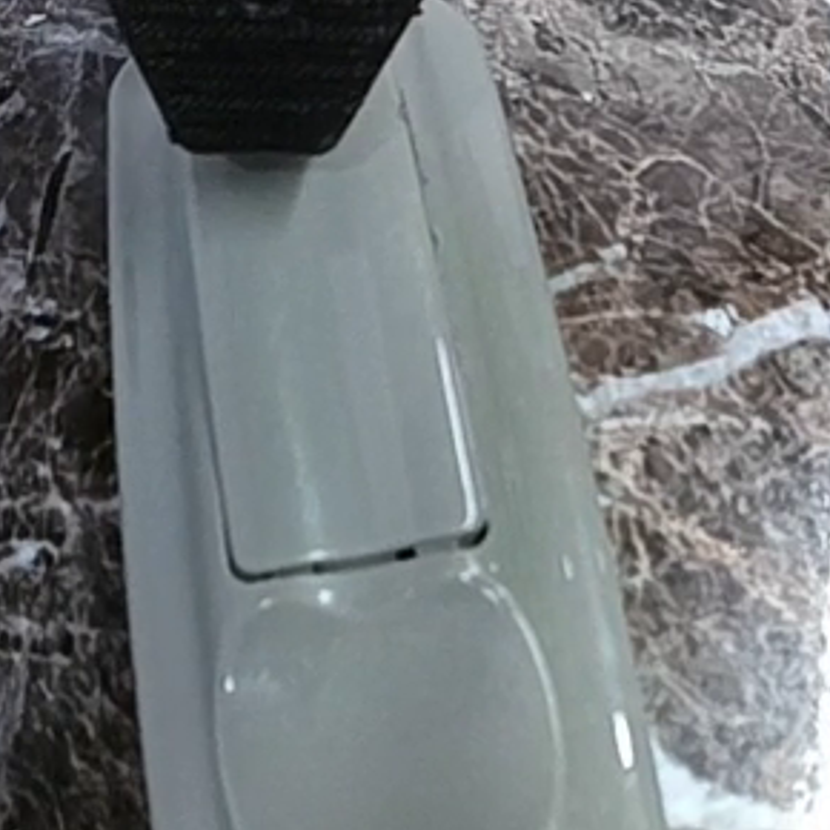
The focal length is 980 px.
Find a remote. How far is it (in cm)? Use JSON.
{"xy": [359, 739], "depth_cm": 8.3}
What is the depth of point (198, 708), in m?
0.086
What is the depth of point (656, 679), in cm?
10.6
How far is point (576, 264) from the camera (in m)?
0.123
